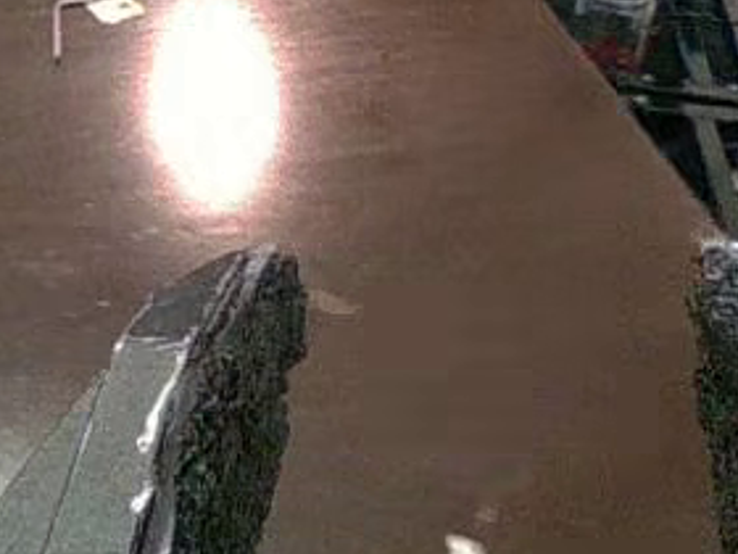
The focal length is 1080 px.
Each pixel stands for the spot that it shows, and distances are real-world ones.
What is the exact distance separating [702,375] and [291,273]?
42 mm

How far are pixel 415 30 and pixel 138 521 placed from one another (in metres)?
0.437

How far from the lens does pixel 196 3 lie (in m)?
0.496

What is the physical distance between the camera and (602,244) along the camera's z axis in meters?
0.378

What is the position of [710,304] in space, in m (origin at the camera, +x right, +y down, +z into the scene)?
(0.033, 0.003, 0.106)

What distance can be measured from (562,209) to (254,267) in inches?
11.85

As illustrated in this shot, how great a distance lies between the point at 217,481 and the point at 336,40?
0.410 metres

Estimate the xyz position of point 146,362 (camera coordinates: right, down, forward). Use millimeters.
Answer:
(-18, 7, 87)

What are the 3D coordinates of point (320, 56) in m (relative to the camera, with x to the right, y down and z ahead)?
(-0.022, -0.095, 0.466)

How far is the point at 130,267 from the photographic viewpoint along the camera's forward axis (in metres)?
0.355

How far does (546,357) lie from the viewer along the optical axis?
334mm

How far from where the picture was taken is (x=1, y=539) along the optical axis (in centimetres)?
7.4

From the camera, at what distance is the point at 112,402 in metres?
0.083

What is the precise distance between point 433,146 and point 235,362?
0.334m

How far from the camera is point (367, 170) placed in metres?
0.405

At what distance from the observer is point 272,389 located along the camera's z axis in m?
0.103

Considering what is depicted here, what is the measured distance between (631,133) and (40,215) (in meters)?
0.229

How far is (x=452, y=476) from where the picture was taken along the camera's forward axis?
0.298 m
